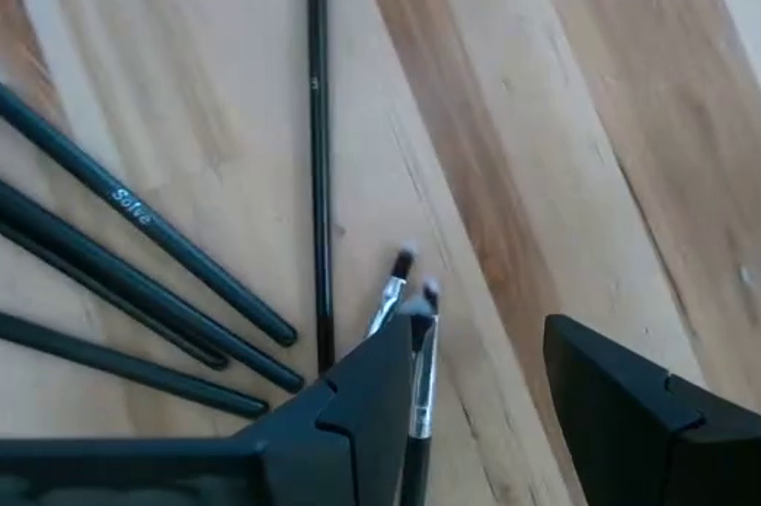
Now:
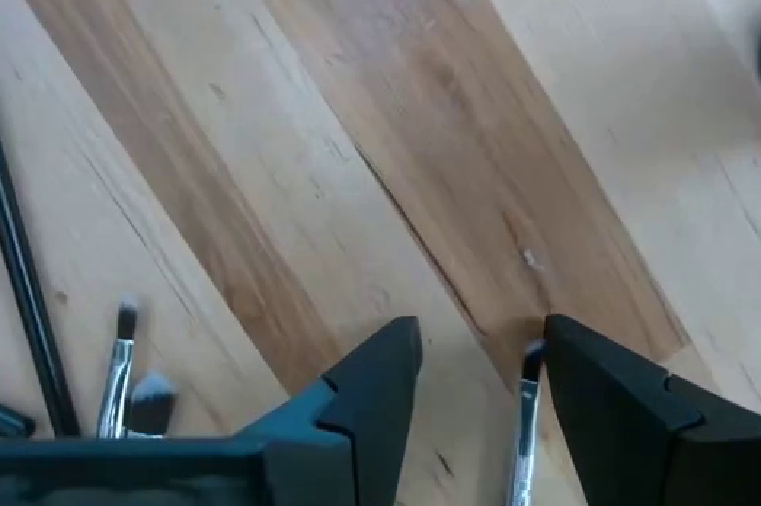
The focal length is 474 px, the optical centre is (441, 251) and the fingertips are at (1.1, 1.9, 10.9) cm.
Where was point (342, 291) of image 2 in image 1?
[580, 272]
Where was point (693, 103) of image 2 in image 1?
out of view
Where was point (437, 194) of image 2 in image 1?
[675, 205]
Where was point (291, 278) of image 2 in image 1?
[539, 254]
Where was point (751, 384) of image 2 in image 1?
out of view
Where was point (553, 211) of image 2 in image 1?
out of view
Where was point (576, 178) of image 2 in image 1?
out of view
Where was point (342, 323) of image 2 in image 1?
[574, 302]
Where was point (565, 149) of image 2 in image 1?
out of view
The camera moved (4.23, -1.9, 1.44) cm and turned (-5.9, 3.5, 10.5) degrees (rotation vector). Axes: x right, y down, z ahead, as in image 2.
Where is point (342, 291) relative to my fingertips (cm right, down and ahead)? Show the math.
Same point in image 1: (580, 272)
Lens distortion: small
With the camera's turn undone = (580, 272) rotated by (5.9, -3.5, -10.5) degrees = (547, 201)
Parallax in x = 547 - 342 = 205 px
Pixels from centre = 547 - 441 = 106 px
Depth = (focal length * move right - pixels from centre * move ahead) / parallax = (474 * 4.23 - 106 * 1.44) / 205 = (2005.02 - 152.64) / 205 = 1852.38 / 205 = 9.0 cm
Right of the camera = (x - centre x) * depth / focal length = (342 - 441) * 9.0 / 474 = -1.9 cm
Down from the camera = (y - centre y) * depth / focal length = (291 - 251) * 9.0 / 474 = 0.8 cm
Offset = (right, down, depth) - fingertips = (-1.9, 0.8, 9.0) - (1.1, 1.9, 10.9) = (-3.0, -1.1, -1.9) cm
If I closed now, would that point be between the fingertips? maybe
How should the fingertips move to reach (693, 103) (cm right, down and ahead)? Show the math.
Same point in image 1: out of view, so can't triangulate
Depth by eye ≈ 9.3 cm
Right of the camera = (x - centre x) * depth / focal length = (693 - 441) * 9.3 / 474 = 4.9 cm
Down from the camera = (y - centre y) * depth / focal length = (103 - 251) * 9.3 / 474 = -2.9 cm
Offset = (right, down, depth) - fingertips = (4.9, -2.9, 9.3) - (1.1, 1.9, 10.9) = (3.8, -4.8, -1.6) cm
If I closed now, would that point be between the fingertips? no
